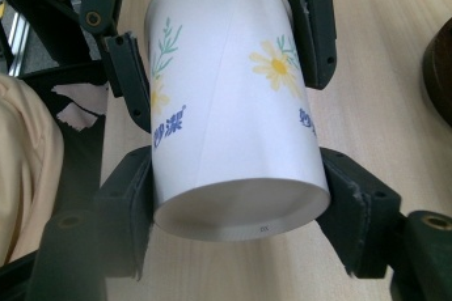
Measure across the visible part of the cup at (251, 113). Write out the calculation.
True size ≈ 4.2 cm
Edge pixels: (151, 119), (308, 110)
Size in the image = sqrt((308 - 151)^2 + (119 - 110)^2) = 157 px
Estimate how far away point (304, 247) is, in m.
0.15
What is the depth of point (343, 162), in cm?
8.0
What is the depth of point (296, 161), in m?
0.07
